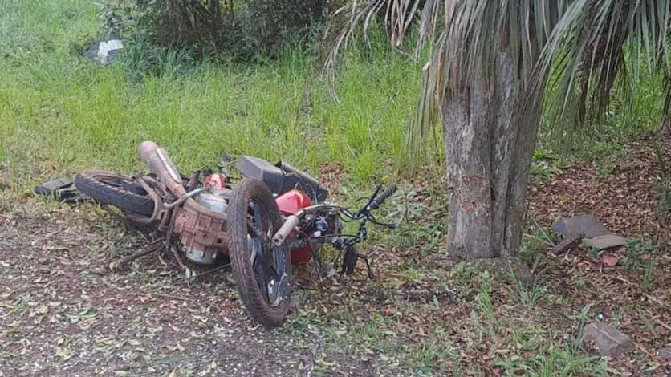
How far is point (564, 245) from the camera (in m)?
3.59
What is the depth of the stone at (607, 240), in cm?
363.9
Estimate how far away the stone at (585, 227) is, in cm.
377.0
